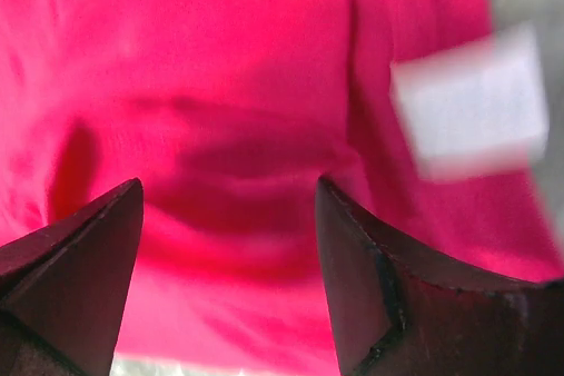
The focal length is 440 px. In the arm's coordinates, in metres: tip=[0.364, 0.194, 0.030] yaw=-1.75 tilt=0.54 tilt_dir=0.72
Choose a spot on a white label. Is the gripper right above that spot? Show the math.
White label: pixel (472, 106)
Spot straight below the gripper: (245, 168)
Error right in the image: about 0.066 m
Error up in the image: about 0.038 m
Image right, in the arm's axes = (cos(yaw), sin(yaw)) = (cos(-1.75), sin(-1.75)) = (-0.178, -0.984)
Image up, in the arm's axes = (-sin(yaw), cos(yaw)) = (0.984, -0.178)
Move = error right * image right + error up * image up = 0.066 * (-0.178, -0.984) + 0.038 * (0.984, -0.178) = (0.026, -0.072) m
Target = tip + move = (0.364, 0.194) + (0.026, -0.072) = (0.390, 0.122) m
Length of the move = sqrt(0.026^2 + (-0.072)^2) = 0.077 m
Lined up (within 0.02 m)? 0.077 >= 0.02, so no
